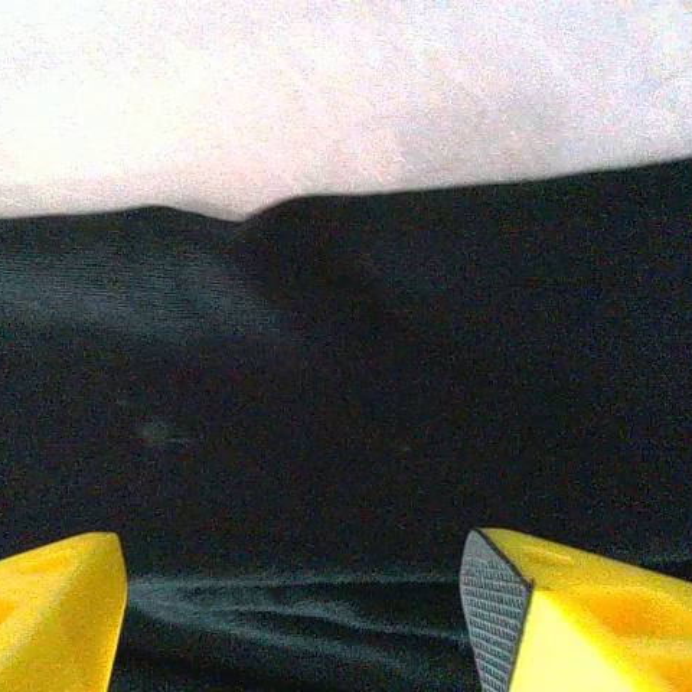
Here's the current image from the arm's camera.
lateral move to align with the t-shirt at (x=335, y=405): Right by 9 millimeters.
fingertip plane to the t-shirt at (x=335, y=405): 35 millimeters.
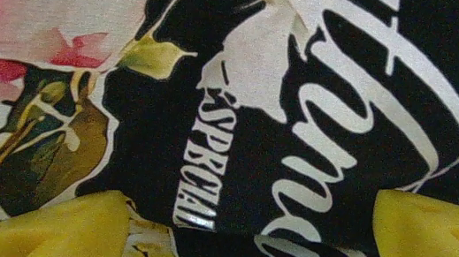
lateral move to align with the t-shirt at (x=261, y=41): Right by 3 millimeters.
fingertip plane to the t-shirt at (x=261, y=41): 9 millimeters.
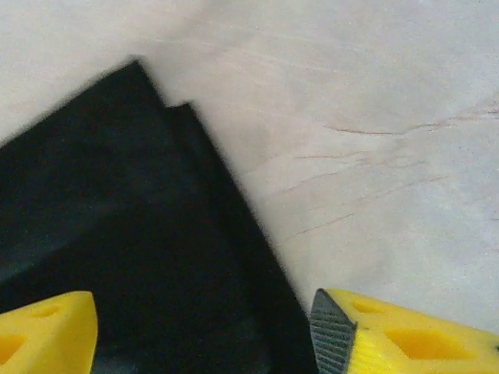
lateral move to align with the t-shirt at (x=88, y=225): Left by 48 millimeters.
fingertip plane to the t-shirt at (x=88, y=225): 62 millimeters.
